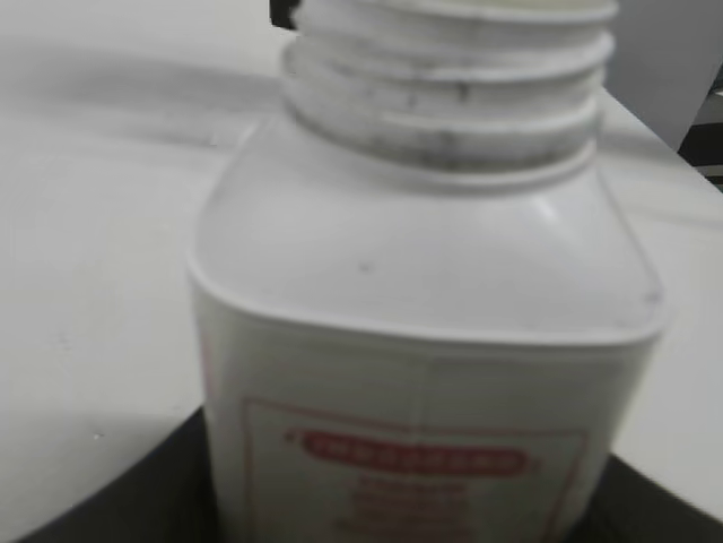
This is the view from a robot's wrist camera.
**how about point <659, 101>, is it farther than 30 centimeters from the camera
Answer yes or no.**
yes

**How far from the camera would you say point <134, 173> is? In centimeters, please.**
23.9 centimeters

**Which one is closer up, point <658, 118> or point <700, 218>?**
point <700, 218>

